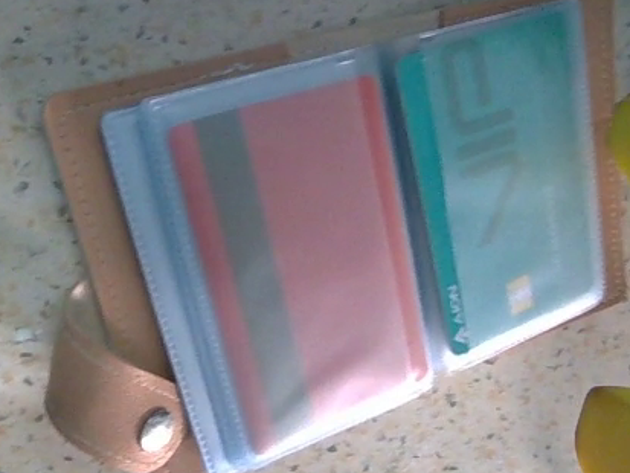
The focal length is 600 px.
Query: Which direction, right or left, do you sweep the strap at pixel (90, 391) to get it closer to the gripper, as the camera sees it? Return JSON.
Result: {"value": "right"}
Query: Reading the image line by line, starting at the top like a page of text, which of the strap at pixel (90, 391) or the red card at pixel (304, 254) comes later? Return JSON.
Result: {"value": "the strap"}
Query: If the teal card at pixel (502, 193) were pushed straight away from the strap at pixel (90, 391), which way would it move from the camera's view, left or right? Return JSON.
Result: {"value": "right"}
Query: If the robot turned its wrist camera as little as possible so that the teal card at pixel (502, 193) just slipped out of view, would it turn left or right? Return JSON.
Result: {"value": "left"}
